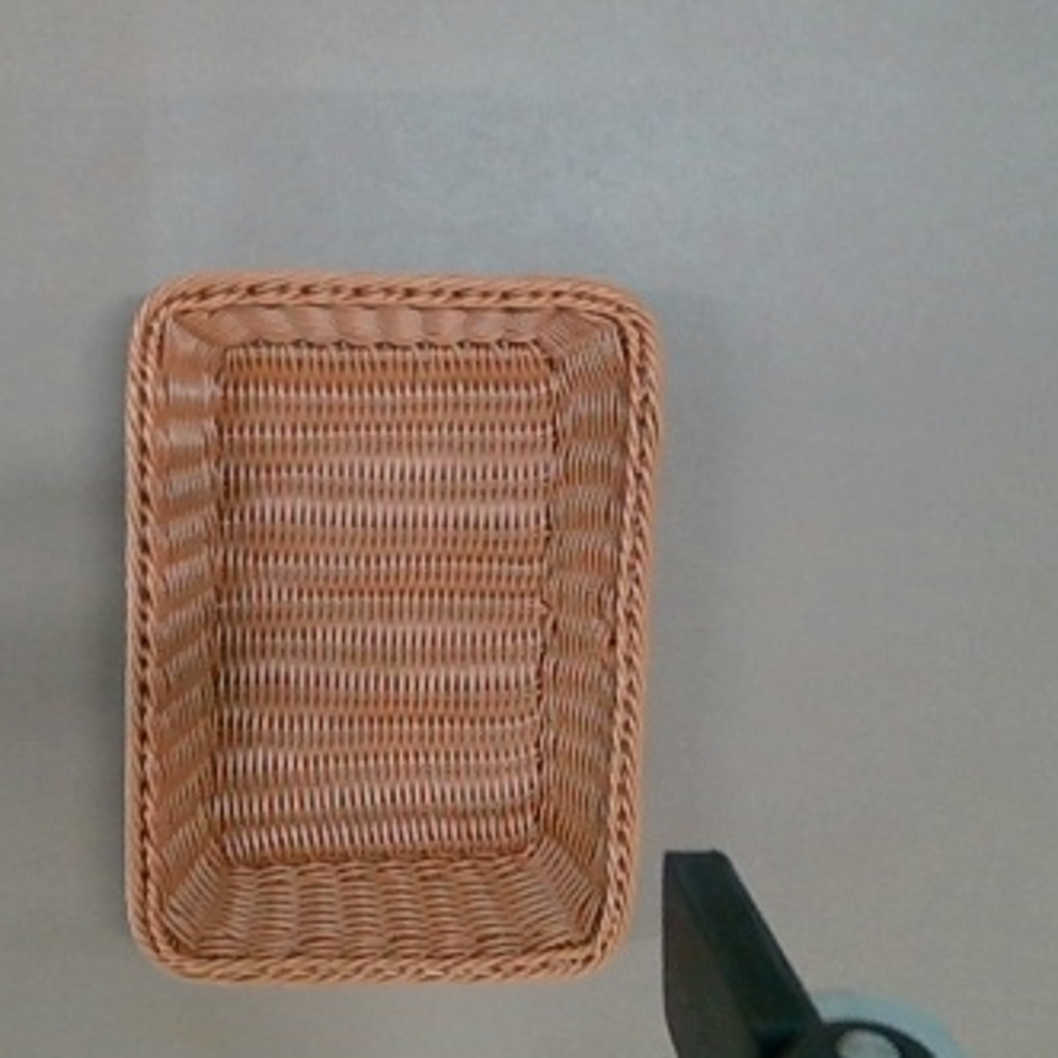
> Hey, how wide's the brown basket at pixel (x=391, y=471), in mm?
The brown basket at pixel (x=391, y=471): about 241mm.
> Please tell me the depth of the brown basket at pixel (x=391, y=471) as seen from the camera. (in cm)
That's 62.4cm.
